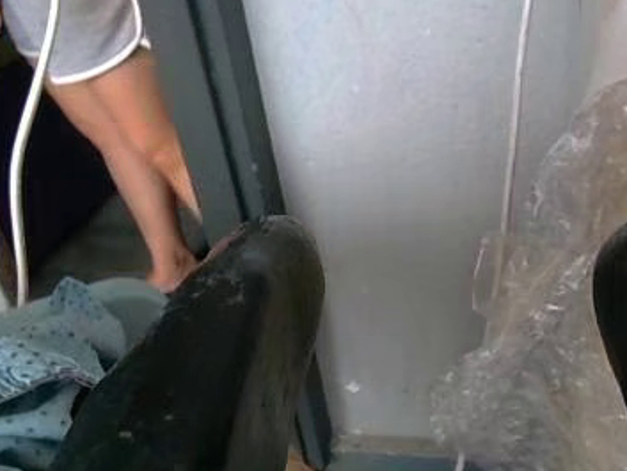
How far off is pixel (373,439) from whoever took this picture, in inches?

The camera is 41.0 in from pixel (373,439).

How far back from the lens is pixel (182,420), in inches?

2.5 in, roughly.

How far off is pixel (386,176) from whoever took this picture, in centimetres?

77.9 cm, roughly.

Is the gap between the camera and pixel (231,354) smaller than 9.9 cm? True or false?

True.

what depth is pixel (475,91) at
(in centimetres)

About 68.6 cm from the camera.

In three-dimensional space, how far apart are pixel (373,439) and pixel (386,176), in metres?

I'd say 0.442 m.

